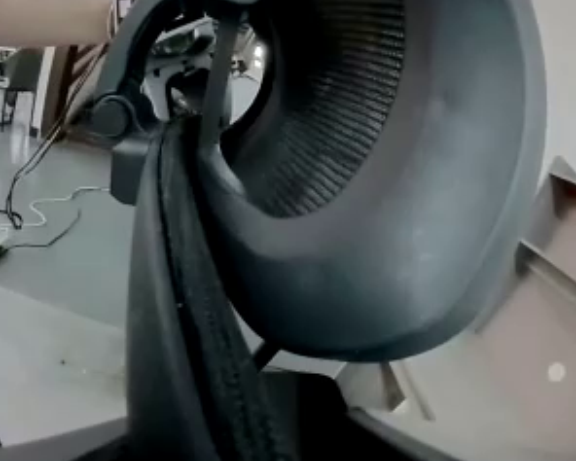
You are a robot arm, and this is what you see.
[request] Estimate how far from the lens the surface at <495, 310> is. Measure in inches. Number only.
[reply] 32.1
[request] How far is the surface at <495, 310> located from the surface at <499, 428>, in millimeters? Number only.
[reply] 407
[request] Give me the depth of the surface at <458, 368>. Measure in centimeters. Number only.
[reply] 65.3
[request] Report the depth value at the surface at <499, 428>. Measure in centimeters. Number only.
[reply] 50.3
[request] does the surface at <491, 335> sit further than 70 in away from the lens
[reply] no
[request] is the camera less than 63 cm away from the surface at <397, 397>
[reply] no
